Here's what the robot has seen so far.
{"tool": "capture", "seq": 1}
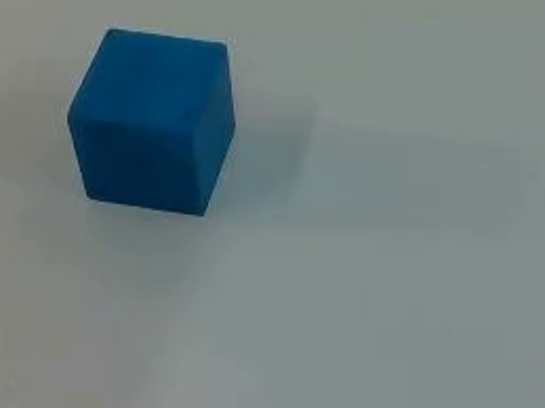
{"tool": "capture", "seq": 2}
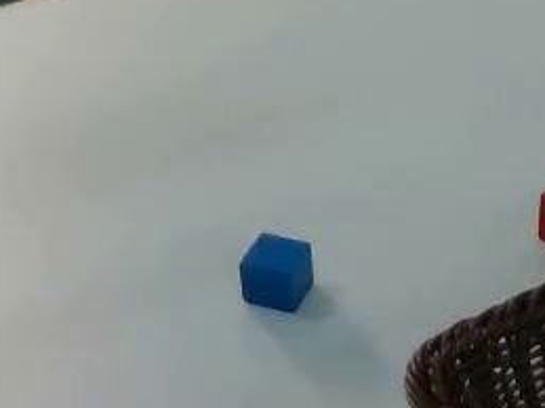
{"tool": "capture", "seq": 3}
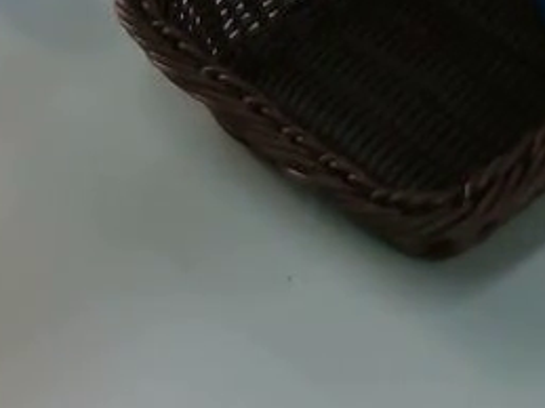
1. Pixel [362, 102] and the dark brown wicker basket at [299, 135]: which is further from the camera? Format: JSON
{"value": "pixel [362, 102]"}
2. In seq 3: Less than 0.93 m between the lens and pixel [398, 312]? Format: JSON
{"value": true}
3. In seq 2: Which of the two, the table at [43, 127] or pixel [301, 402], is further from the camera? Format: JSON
{"value": "table at [43, 127]"}
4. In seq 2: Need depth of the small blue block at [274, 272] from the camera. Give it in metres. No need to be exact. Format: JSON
{"value_m": 0.67}
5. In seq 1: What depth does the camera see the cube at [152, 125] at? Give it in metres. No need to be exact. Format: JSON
{"value_m": 0.48}
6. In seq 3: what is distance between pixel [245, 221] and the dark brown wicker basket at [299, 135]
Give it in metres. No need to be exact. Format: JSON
{"value_m": 0.06}
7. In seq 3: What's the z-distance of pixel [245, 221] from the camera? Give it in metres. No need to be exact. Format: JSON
{"value_m": 0.52}
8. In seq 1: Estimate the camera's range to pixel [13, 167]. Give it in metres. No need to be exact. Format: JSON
{"value_m": 0.53}
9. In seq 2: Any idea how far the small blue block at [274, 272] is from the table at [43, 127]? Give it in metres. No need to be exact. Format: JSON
{"value_m": 0.25}
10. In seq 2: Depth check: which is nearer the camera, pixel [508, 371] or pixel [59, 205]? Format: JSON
{"value": "pixel [508, 371]"}
